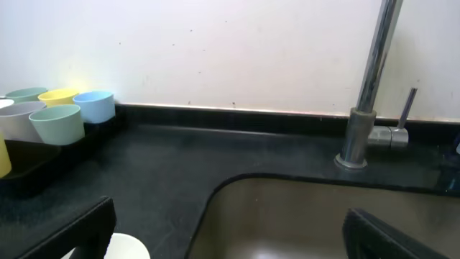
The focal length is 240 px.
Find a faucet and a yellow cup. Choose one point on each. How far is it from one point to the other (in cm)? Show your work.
Faucet: pixel (350, 158), depth: about 37.4 cm
Yellow cup: pixel (56, 97), depth: about 50.8 cm
Gap across the image: about 58.1 cm
Depth gap = 50.8 - 37.4 = 13.4 cm
Total distance = sqrt(gap across the image^2 + depth gap^2) = sqrt(58.1^2 + 13.4^2) = 59.6 cm
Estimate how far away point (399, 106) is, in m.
0.44
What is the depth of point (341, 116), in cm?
45.4
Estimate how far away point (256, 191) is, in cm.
34.4
